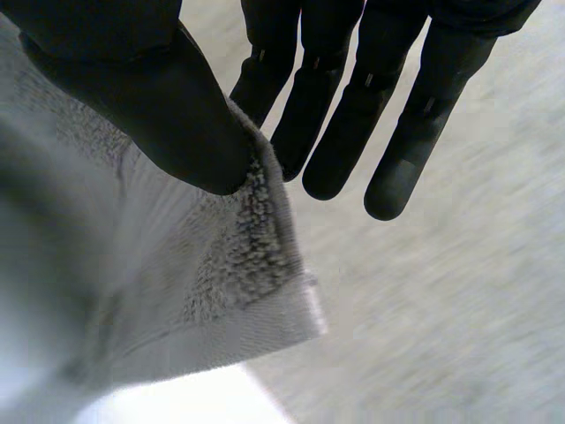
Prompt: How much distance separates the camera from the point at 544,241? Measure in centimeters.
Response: Estimated at 53 cm.

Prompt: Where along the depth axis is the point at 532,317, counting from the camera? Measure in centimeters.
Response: Roughly 54 cm from the viewpoint.

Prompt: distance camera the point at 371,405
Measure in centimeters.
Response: Around 57 cm.

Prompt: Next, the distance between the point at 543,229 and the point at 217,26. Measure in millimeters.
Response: Close to 627 mm.

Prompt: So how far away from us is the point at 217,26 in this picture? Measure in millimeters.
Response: Depth: 602 mm.

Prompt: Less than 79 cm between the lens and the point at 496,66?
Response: yes

